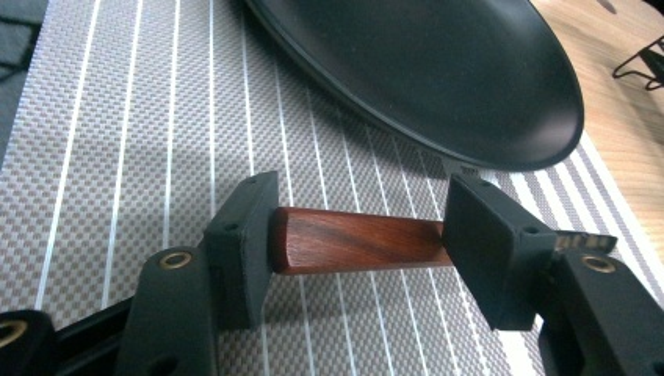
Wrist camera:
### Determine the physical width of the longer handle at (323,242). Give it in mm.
Looks like 15 mm.

